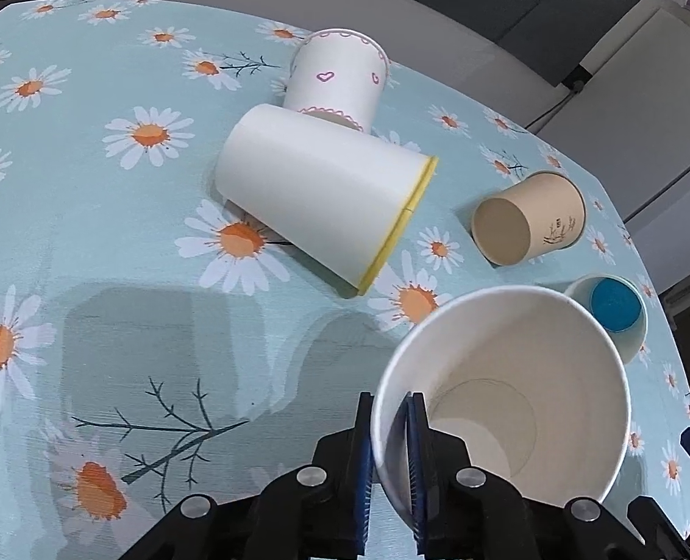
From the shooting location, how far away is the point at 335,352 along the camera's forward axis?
175 mm

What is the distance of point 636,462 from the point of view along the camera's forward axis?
0.736 ft

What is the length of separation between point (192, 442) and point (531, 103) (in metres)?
1.204

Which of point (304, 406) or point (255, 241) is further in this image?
point (255, 241)

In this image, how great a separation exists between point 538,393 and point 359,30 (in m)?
0.960

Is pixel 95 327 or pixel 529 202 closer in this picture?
pixel 95 327

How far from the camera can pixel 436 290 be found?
225mm

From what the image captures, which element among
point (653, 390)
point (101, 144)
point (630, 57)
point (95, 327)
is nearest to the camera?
point (95, 327)

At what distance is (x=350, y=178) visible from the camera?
0.152 meters

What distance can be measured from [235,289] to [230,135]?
7.2 centimetres

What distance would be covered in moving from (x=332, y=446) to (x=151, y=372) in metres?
0.091

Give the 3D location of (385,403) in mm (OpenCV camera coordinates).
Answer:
(10, 33, 96)

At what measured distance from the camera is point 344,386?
16.8cm

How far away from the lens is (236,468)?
0.425 ft

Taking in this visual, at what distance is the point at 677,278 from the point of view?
0.854 meters

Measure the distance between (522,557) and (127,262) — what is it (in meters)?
0.180

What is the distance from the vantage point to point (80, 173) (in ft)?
0.542

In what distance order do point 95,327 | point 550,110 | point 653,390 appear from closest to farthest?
point 95,327
point 653,390
point 550,110

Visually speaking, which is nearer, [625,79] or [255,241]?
[255,241]

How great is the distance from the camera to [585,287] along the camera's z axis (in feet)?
0.819

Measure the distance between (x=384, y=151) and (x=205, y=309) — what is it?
10.5 cm

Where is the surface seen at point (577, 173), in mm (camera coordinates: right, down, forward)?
(371, -183, 511)

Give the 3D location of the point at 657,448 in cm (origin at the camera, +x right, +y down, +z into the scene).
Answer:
(30.7, 16.3, 24.8)
